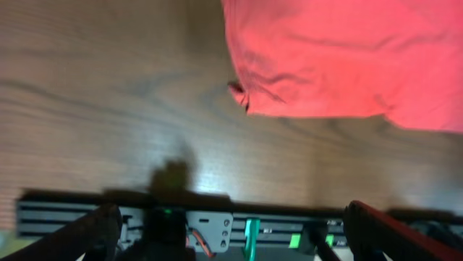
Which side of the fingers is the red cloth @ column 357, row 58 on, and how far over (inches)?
Right: 7.6 inches
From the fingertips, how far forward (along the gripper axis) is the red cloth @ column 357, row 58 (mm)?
Roughly 304 millimetres
